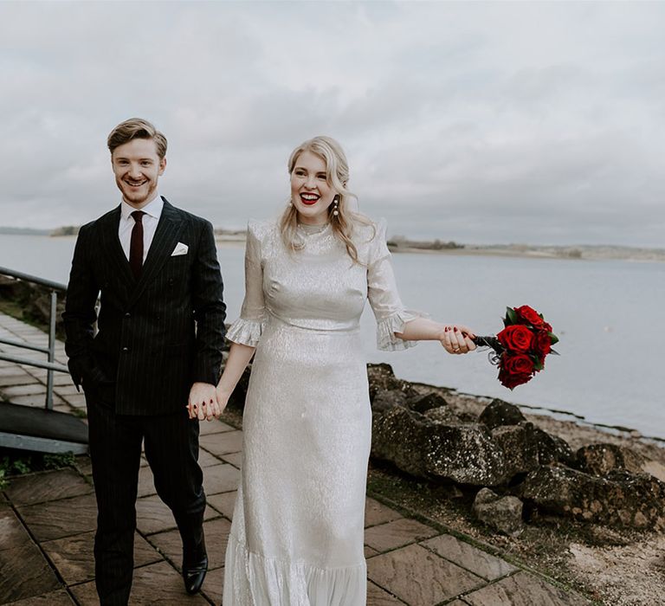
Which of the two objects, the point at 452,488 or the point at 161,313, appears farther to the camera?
the point at 452,488

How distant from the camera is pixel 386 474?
4367 millimetres

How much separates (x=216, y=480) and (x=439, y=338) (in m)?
2.36

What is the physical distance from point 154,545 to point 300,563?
1256 millimetres

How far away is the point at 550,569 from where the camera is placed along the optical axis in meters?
3.23

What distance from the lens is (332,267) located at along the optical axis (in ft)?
7.69

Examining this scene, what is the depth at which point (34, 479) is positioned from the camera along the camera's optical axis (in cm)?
399

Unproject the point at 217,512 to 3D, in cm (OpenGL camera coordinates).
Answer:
(-63, -115, -369)

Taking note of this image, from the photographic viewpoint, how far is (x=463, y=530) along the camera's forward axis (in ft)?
11.9

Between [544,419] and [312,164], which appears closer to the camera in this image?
[312,164]

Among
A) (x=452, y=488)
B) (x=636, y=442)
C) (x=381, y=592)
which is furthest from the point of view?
(x=636, y=442)

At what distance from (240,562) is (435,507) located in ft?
5.96

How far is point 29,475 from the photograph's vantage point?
13.2 ft

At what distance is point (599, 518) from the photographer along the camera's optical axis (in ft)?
12.2

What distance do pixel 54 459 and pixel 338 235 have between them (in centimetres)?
285

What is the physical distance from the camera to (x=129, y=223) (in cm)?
247

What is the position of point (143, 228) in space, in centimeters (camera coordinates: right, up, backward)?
(-70, 27, -246)

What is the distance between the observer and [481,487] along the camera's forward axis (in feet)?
12.9

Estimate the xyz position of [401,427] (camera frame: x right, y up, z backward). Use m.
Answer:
(0.45, -0.80, -4.32)

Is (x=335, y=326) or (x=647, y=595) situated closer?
(x=335, y=326)

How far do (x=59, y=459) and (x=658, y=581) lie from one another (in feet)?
11.4

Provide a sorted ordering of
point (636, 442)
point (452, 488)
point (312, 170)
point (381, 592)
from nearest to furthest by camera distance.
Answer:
point (312, 170) → point (381, 592) → point (452, 488) → point (636, 442)

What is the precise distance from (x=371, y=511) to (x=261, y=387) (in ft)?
5.71
